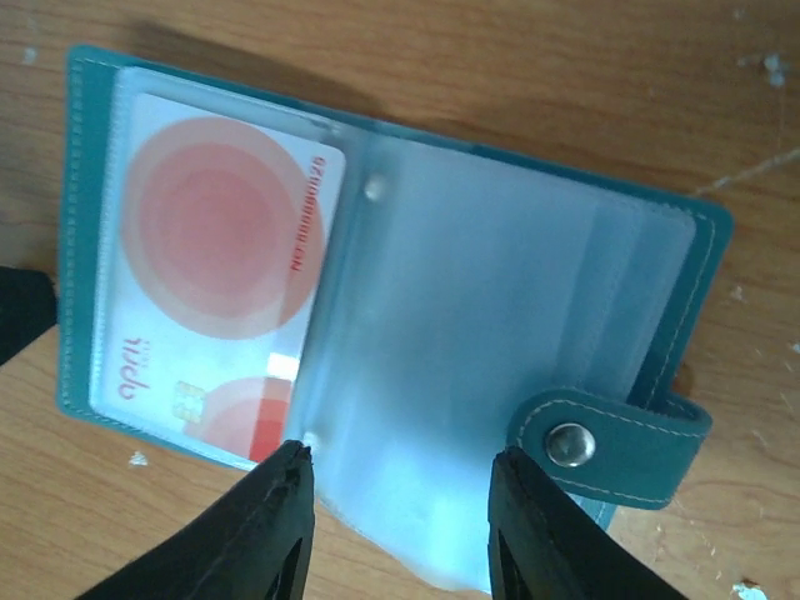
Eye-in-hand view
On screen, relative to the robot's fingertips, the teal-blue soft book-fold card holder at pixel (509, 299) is higher.
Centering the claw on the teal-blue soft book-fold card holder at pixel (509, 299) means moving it 0.022 metres to the right and 0.024 metres up.
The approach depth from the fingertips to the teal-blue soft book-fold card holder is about 0.025 metres.
